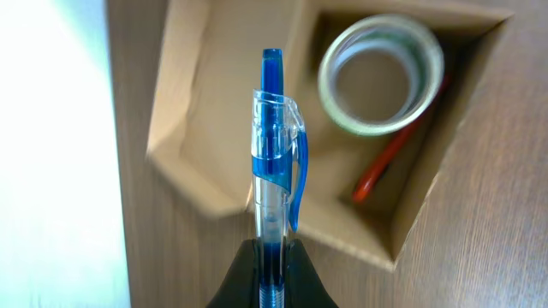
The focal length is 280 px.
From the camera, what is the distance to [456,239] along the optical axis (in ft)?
0.946

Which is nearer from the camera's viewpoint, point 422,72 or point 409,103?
point 422,72

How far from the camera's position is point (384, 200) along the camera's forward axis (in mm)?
307

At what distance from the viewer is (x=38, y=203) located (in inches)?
13.47

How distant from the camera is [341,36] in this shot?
22.1cm

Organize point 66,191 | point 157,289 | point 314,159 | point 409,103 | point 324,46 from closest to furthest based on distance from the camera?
point 409,103
point 324,46
point 314,159
point 66,191
point 157,289

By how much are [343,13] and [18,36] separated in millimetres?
352

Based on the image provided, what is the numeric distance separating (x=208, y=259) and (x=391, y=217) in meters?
0.266

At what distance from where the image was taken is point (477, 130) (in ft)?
0.869

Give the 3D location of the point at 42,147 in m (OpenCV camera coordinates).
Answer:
(-0.286, -0.009, 0.339)

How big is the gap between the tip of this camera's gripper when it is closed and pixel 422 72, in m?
0.221

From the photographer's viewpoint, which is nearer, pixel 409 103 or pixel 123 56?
pixel 409 103

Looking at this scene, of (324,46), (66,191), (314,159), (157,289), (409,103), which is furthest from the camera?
(157,289)

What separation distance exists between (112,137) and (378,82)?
386 mm

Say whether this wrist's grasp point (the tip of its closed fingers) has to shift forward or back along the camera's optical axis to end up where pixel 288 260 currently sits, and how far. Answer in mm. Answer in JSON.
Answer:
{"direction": "back", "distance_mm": 17}

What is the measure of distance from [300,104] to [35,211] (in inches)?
13.82

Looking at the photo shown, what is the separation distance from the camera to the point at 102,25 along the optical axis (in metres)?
0.389

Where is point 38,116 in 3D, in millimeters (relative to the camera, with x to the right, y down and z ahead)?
(-284, -46, 331)

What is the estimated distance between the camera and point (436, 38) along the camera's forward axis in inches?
10.11

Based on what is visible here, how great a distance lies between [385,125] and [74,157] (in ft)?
1.298

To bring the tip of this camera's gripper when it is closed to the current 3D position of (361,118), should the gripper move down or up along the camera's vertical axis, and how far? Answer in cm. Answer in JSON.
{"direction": "up", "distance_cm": 7.3}

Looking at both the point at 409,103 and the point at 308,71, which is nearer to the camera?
the point at 409,103

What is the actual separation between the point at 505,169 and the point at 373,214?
0.131 m

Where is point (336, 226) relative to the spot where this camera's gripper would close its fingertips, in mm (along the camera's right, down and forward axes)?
(62, 37, 178)

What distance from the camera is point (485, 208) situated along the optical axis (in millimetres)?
274

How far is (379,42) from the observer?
0.257 meters

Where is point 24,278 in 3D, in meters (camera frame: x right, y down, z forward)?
(-0.306, 0.151, 0.337)
